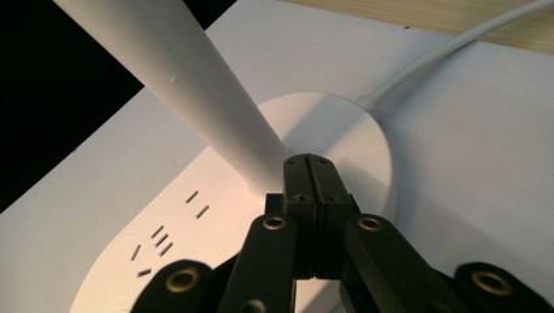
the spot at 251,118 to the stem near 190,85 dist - 2.6cm
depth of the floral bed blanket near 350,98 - not in the image
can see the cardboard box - N
